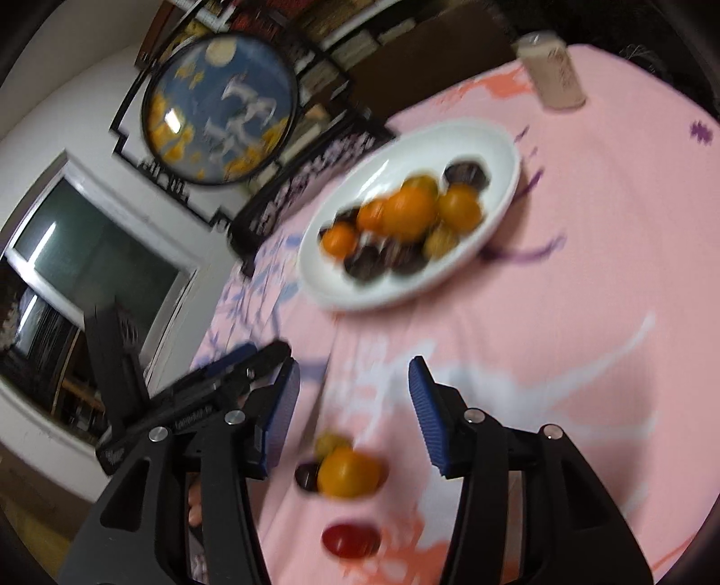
1. When you look at this photo, can you tell me which of the two, the small yellow fruit at pixel (329, 443) or the round painted screen at pixel (219, 108), is positioned farther away from the camera that took it?
The round painted screen.
2. What's the range from the camera to the point at (358, 238), in inches?
11.4 inches.
3. In this picture, how far from the camera is the dark fruit at pixel (306, 474), in inches?
6.3 inches.
4. Of the point at (409, 203) and the point at (551, 272), which one is farther from the camera?
The point at (409, 203).
